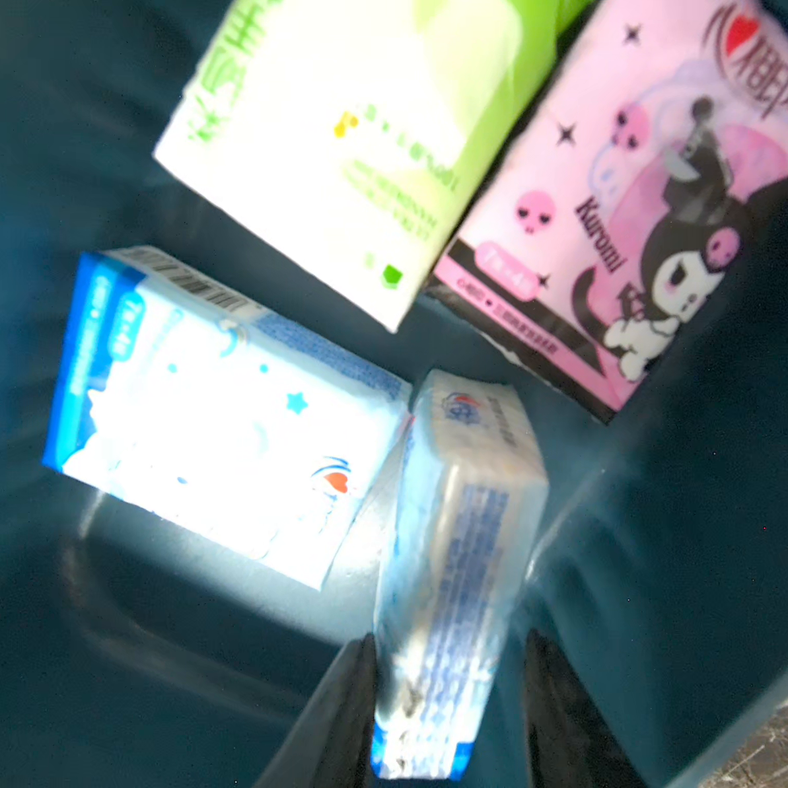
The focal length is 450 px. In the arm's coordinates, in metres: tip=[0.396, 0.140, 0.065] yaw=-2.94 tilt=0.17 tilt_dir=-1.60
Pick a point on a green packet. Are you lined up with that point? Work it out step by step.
Green packet: pixel (351, 106)
Where the gripper would land: (447, 654)
Error right in the image ≈ -0.016 m
Error up in the image ≈ 0.099 m
Image right, in the arm's axes = (cos(yaw), sin(yaw)) = (cos(-2.94), sin(-2.94)) = (-0.980, -0.200)
Image up, in the arm's axes = (-sin(yaw), cos(yaw)) = (0.200, -0.980)
Move = error right · image right + error up · image up = -0.016 · (-0.980, -0.200) + 0.099 · (0.200, -0.980) = (0.035, -0.094) m
Target = tip + move = (0.396, 0.140) + (0.035, -0.094) = (0.431, 0.046) m
Length of the move = √(0.035² + (-0.094)²) = 0.100 m
Lined up (within 0.02 m)? 0.100 ≥ 0.02, so no
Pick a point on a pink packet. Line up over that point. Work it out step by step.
Pink packet: pixel (685, 120)
Where the gripper would land: (447, 654)
Error right in the image ≈ 0.042 m
Error up in the image ≈ 0.097 m
Image right, in the arm's axes = (cos(yaw), sin(yaw)) = (cos(-2.94), sin(-2.94)) = (-0.980, -0.200)
Image up, in the arm's axes = (-sin(yaw), cos(yaw)) = (0.200, -0.980)
Move = error right · image right + error up · image up = 0.042 · (-0.980, -0.200) + 0.097 · (0.200, -0.980) = (-0.022, -0.103) m
Target = tip + move = (0.396, 0.140) + (-0.022, -0.103) = (0.374, 0.037) m
Length of the move = √((-0.022)² + (-0.103)²) = 0.105 m
Lined up before the move (within 0.02 m)? 0.105 ≥ 0.02, so no
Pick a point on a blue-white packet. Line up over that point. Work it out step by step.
Blue-white packet: pixel (219, 417)
Where the gripper would land: (447, 654)
Error right in the image ≈ -0.050 m
Error up in the image ≈ 0.045 m
Image right, in the arm's axes = (cos(yaw), sin(yaw)) = (cos(-2.94), sin(-2.94)) = (-0.980, -0.200)
Image up, in the arm's axes = (-sin(yaw), cos(yaw)) = (0.200, -0.980)
Move = error right · image right + error up · image up = -0.050 · (-0.980, -0.200) + 0.045 · (0.200, -0.980) = (0.058, -0.034) m
Target = tip + move = (0.396, 0.140) + (0.058, -0.034) = (0.454, 0.106) m
Length of the move = √(0.058² + (-0.034)²) = 0.067 m
Lined up before the move (within 0.02 m)? 0.067 ≥ 0.02, so no
